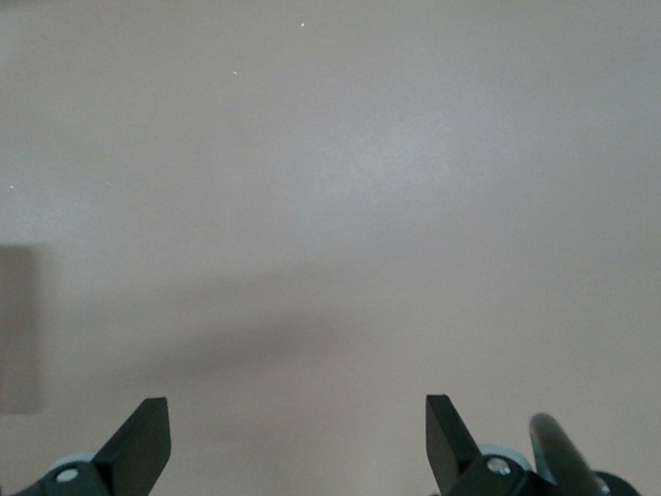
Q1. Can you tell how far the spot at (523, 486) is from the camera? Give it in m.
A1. about 0.10 m

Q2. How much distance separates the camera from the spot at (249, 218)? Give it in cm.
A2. about 63 cm

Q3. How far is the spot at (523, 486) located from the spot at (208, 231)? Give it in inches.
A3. about 23 in

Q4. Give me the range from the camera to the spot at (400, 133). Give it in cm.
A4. about 61 cm

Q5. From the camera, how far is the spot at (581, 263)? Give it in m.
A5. about 0.63 m

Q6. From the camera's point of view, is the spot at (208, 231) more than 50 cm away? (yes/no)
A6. yes

